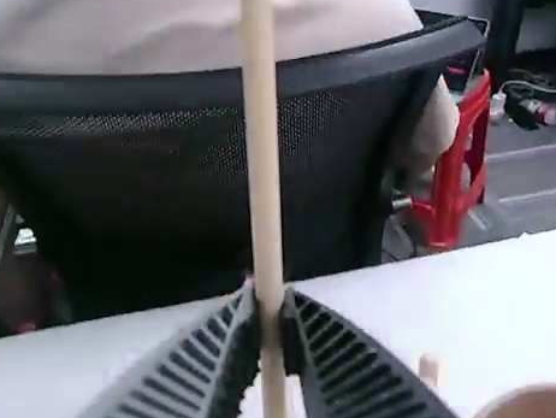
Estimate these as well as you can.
> The point at 78,18 further away than the point at 164,400?
Yes
> What distance is the point at 272,207 from the camera at?
About 4.8in
> Camera-wise, the point at 137,19 or the point at 219,174, which is closer?
The point at 137,19
